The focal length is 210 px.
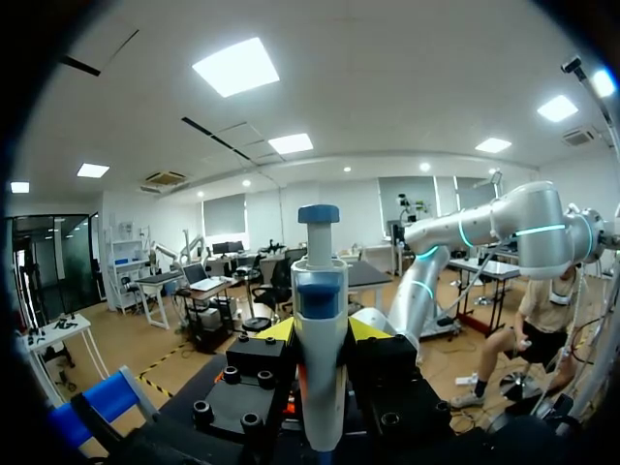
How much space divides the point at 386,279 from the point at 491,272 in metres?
1.100

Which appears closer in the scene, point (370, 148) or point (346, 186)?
point (370, 148)

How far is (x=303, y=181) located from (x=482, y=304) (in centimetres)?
478.6

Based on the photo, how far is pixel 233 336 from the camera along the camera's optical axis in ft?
7.390

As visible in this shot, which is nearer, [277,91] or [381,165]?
[277,91]

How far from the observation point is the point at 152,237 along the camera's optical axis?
388.8cm

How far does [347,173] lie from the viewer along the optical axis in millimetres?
4660

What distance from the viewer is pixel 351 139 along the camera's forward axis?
2986 mm

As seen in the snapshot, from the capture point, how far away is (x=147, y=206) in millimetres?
3764

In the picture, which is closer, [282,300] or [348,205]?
[282,300]

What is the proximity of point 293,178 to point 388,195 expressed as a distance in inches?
97.82

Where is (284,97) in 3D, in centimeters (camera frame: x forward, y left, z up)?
(172.6, 36.6, 150.3)

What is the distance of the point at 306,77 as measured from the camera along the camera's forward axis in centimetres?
142.8

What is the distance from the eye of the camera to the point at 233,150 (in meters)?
2.840

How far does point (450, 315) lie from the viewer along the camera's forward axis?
2199mm

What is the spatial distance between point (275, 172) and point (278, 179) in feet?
1.788

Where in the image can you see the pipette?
[320,320]

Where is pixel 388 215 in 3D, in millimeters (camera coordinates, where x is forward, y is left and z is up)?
(5096, -1794, 690)
